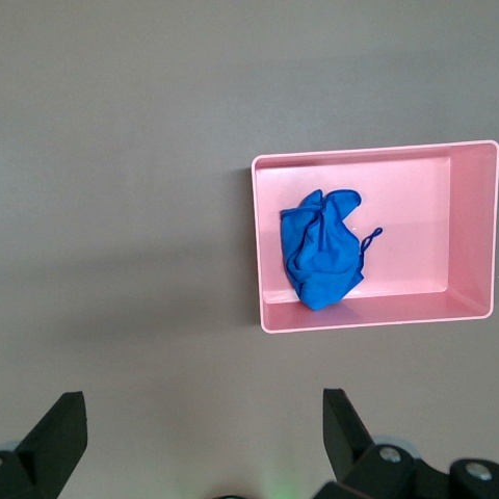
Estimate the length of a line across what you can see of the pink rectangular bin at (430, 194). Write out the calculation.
Actual span ≈ 32.7 cm
Edges: (257, 244), (494, 229)
Span in pixels = √((494 − 257)² + (244 − 229)²) = 237 px
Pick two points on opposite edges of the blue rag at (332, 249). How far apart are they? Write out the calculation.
Actual span ≈ 15.0 cm
Edges: (302, 201), (354, 285)
Span in pixels = √((354 − 302)² + (285 − 201)²) = 99 px
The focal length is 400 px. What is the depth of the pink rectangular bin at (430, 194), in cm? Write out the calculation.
Distance from the camera = focal length × actual span / span in pixels = 400 × 32.7 / 237 = 55.2 cm
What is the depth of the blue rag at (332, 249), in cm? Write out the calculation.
Distance from the camera = focal length × actual span / span in pixels = 400 × 15.0 / 99 = 60.6 cm
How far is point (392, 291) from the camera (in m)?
0.64
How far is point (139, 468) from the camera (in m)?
0.70
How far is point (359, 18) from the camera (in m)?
0.57
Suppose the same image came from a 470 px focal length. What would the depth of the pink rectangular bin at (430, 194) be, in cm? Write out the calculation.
Distance from the camera = focal length × actual span / span in pixels = 470 × 32.7 / 237 = 64.8 cm
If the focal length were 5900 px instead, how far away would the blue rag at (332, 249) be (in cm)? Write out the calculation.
Distance from the camera = focal length × actual span / span in pixels = 5900 × 15.0 / 99 = 893.9 cm
